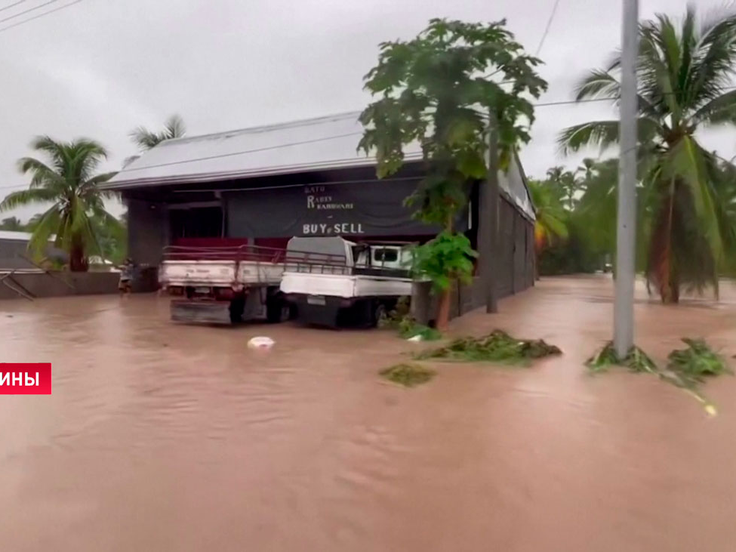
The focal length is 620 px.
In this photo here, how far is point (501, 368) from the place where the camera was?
813cm

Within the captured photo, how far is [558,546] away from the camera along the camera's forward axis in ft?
10.8

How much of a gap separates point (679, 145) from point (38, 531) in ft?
55.4

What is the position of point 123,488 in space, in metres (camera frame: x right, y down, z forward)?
(-1.58, 1.37, 3.97)

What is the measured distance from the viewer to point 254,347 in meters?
9.78

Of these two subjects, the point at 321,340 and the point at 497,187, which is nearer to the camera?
the point at 321,340

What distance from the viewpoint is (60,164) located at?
2441 centimetres

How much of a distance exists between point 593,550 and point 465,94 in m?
9.75

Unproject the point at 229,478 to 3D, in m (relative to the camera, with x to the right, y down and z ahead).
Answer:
(-0.94, 1.37, 4.19)

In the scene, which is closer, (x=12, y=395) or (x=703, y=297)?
(x=12, y=395)

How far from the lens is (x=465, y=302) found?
49.3 feet

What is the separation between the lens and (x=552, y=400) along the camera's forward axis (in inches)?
255

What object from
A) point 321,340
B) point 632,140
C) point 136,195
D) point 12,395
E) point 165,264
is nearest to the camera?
point 12,395

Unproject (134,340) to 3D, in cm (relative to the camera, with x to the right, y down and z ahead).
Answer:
(-406, 113, 1071)

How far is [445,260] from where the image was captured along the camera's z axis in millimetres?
11340

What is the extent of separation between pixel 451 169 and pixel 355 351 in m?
4.48

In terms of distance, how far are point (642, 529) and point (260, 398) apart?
4035 millimetres

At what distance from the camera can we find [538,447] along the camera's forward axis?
495 centimetres

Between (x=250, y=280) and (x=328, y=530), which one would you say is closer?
(x=328, y=530)

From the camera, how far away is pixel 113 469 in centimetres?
433

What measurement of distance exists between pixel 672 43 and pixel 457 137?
30.0ft

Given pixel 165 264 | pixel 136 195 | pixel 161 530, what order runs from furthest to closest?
pixel 136 195
pixel 165 264
pixel 161 530

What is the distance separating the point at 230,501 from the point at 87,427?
7.26 feet
